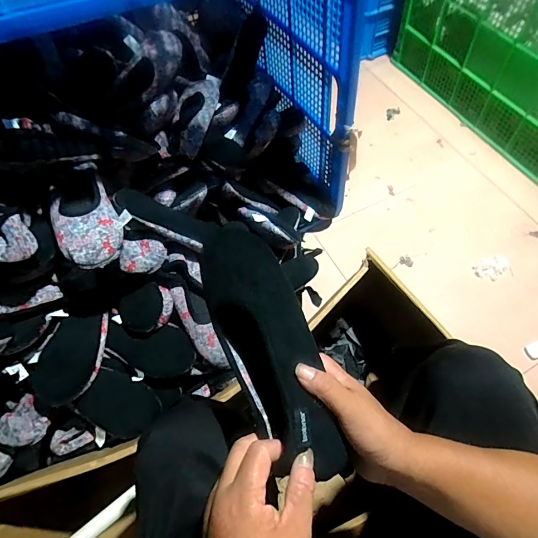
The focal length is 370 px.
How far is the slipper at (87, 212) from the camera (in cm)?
62.9
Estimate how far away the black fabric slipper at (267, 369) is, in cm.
35.0
